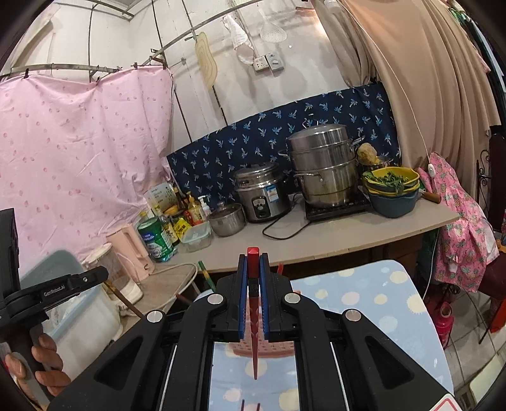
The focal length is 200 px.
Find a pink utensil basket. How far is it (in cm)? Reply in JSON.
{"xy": [278, 349], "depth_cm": 33.5}
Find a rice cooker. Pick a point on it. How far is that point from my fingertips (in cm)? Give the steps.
Where the fingertips would meet: at (256, 266), depth: about 12.9 cm
Rice cooker: at (262, 193), depth: about 89.4 cm
Forward = object depth - fingertip depth = 89.4 - 12.9 = 76.5 cm
Right of the fingertips: about 3.8 cm
Down from the fingertips: about -12.4 cm
Straight-line distance = sqrt(forward^2 + right^2 + down^2) = sqrt(76.5^2 + 3.8^2 + (-12.4)^2) = 77.6 cm
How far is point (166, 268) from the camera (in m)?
0.753
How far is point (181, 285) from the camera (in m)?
0.622
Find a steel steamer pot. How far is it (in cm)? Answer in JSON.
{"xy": [323, 164], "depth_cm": 69.6}
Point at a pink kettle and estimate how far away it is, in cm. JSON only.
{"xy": [131, 253], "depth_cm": 68.8}
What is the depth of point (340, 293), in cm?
45.3
